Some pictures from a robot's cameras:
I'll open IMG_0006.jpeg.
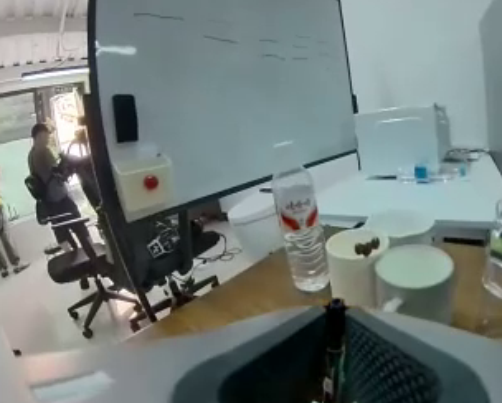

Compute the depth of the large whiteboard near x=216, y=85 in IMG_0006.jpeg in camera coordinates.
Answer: The large whiteboard near x=216, y=85 in IMG_0006.jpeg sits 30.4 inches from the camera.
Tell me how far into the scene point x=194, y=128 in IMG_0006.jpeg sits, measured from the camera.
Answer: Point x=194, y=128 in IMG_0006.jpeg has a depth from the camera of 29.0 inches.
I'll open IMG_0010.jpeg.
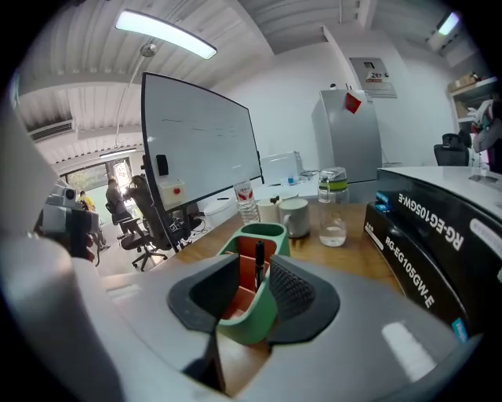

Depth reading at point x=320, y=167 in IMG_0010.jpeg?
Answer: The z-distance from the camera to point x=320, y=167 in IMG_0010.jpeg is 54.1 inches.
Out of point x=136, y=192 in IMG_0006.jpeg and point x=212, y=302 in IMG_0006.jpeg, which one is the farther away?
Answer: Of point x=136, y=192 in IMG_0006.jpeg and point x=212, y=302 in IMG_0006.jpeg, the one with the larger depth is point x=136, y=192 in IMG_0006.jpeg.
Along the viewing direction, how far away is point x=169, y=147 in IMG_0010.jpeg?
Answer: The camera sees point x=169, y=147 in IMG_0010.jpeg at a depth of 22.9 inches.
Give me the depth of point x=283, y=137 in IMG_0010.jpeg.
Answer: The camera is separated from point x=283, y=137 in IMG_0010.jpeg by 63.5 inches.
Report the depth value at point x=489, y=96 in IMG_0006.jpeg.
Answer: The photo places point x=489, y=96 in IMG_0006.jpeg at a depth of 33.0 inches.
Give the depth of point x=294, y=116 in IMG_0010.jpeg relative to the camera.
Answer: From the lens, point x=294, y=116 in IMG_0010.jpeg is about 56.9 inches away.
